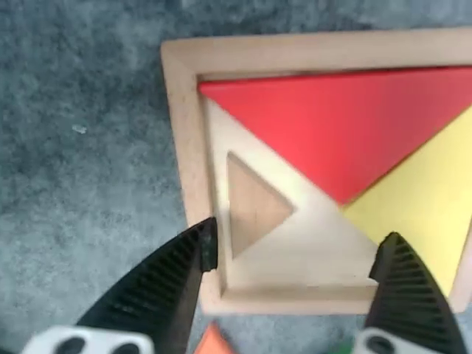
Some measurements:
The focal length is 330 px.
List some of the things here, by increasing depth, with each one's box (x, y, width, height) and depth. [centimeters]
- red triangle block: [199, 67, 273, 137], 11.4 cm
- wooden puzzle tray: [162, 28, 310, 286], 11.8 cm
- yellow triangle block: [344, 108, 128, 187], 12.6 cm
- yellow triangle block: [227, 153, 67, 104], 14.0 cm

